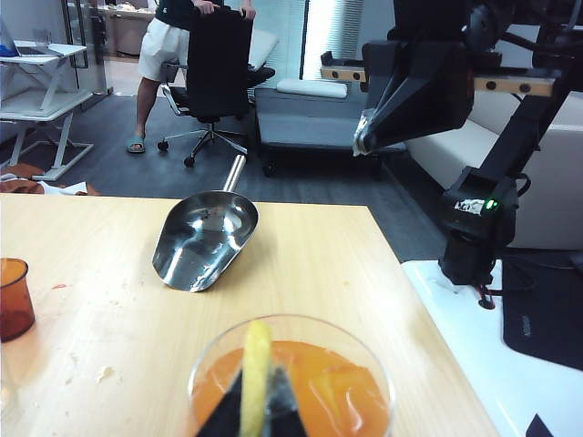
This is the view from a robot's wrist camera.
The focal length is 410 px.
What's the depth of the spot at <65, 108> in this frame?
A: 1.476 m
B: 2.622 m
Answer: B
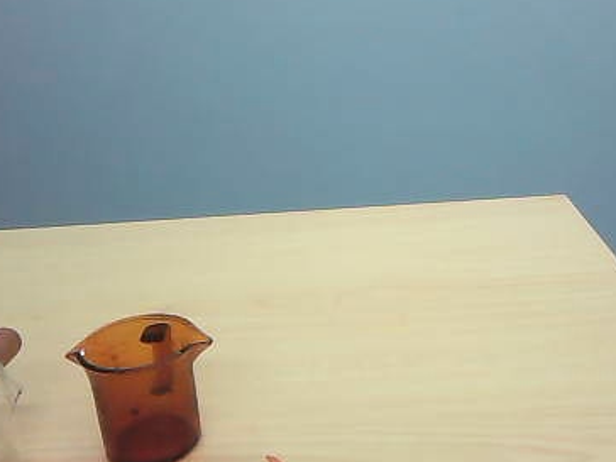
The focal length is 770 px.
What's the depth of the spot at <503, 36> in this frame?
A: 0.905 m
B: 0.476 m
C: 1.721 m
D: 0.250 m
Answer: C
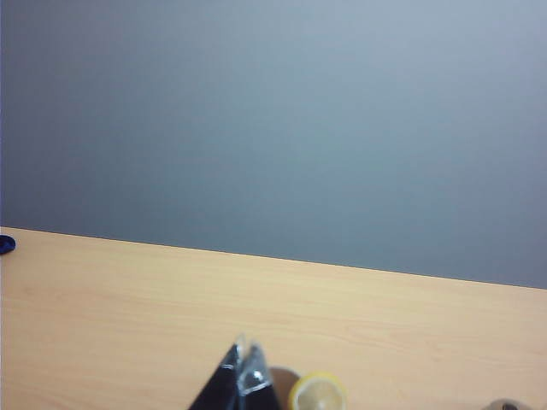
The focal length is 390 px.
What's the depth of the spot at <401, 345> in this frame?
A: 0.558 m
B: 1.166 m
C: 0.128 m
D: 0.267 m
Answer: A
